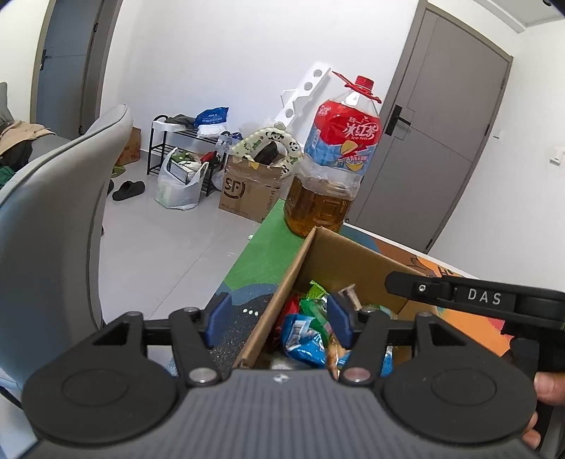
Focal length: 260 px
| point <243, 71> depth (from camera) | 164.4 cm. |
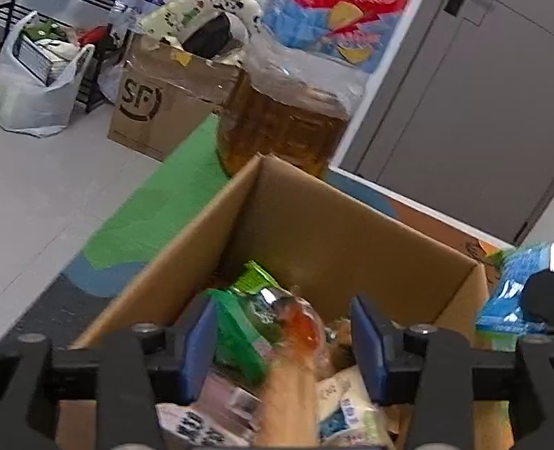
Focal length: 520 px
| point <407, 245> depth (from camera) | 30.6 cm. |
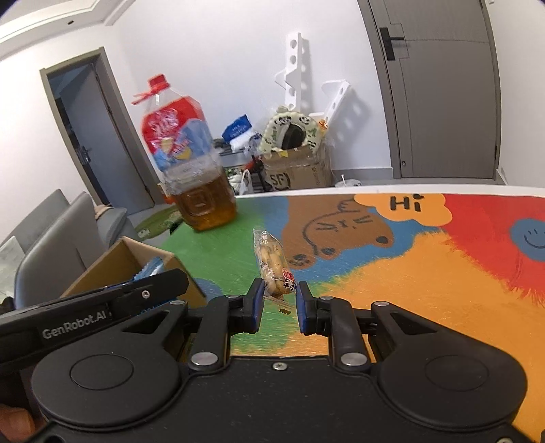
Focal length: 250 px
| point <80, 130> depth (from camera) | 220.7 cm. |
